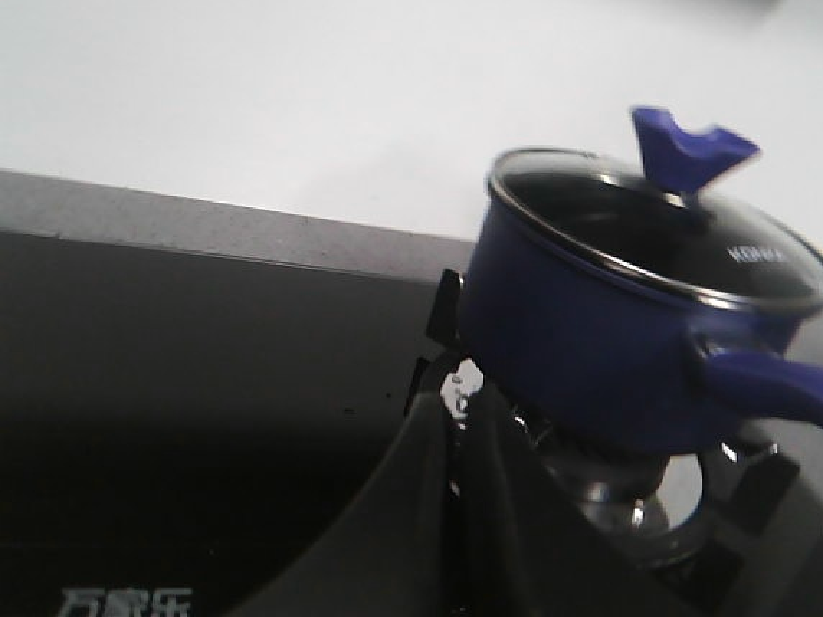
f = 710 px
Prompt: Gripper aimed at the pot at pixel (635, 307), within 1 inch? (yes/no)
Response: No

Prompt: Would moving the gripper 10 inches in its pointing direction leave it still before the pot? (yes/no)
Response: No

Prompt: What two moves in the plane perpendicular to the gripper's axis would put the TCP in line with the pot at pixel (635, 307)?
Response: 2.8 inches to the right / 1.9 inches down

